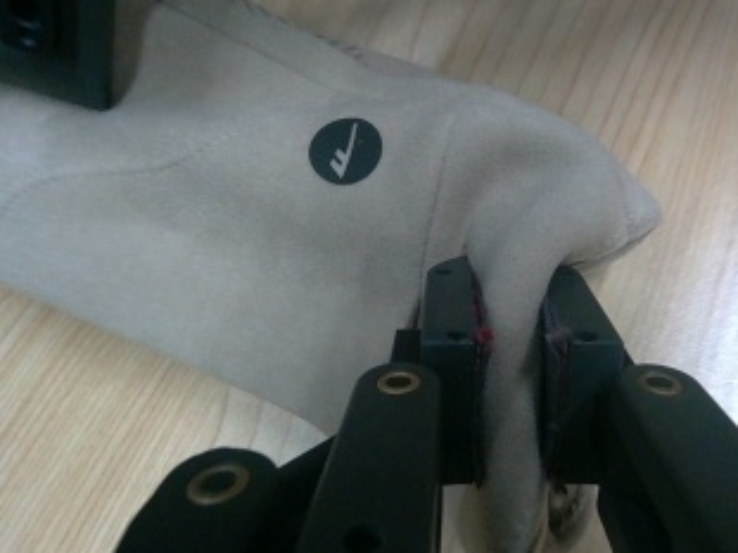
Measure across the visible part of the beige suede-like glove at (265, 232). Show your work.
Actual size ≈ 9.2 cm
Endpoints: (190, 364), (367, 53)
Size in the image = √((367 − 190)² + (364 − 53)²) = 358 px
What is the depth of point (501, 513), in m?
0.086
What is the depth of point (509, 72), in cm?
14.5
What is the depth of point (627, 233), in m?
0.112
